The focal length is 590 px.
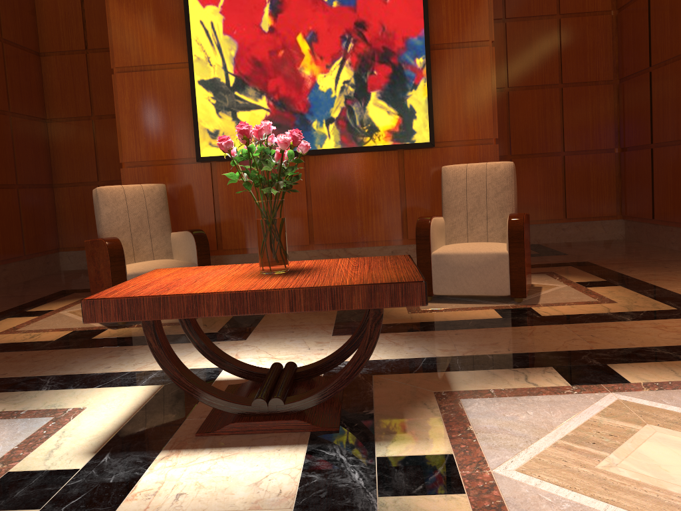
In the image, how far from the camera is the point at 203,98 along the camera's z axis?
4916 mm

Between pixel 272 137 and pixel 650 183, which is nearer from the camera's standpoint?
pixel 272 137

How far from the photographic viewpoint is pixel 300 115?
4891 millimetres

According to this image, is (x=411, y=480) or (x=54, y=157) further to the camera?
(x=54, y=157)

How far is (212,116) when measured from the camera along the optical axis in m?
4.92

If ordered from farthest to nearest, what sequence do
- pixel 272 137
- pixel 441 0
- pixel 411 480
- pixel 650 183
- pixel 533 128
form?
pixel 533 128, pixel 650 183, pixel 441 0, pixel 272 137, pixel 411 480

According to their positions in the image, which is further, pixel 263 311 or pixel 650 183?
pixel 650 183

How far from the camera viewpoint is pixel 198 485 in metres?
1.76

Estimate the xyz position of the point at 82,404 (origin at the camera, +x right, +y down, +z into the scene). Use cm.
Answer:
(-110, 74, 251)

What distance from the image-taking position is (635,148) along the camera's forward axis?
21.8ft

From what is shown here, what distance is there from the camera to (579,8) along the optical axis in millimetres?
6883

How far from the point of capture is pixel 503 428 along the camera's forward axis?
2.02 metres

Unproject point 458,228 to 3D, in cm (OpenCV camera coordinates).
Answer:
(89, -3, 443)

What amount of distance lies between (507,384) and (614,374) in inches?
18.2

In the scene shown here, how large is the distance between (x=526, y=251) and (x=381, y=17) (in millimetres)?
2246

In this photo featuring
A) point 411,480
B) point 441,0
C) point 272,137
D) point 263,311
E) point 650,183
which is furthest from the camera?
point 650,183

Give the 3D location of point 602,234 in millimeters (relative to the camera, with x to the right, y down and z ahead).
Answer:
(3168, 32, 7133)

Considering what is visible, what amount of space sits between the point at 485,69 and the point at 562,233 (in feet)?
10.0

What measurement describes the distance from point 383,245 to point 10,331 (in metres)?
2.87

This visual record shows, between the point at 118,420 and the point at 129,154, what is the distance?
3212 millimetres

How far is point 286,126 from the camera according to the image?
4.91 meters

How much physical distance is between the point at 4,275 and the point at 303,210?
359 centimetres

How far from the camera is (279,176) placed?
2221 millimetres
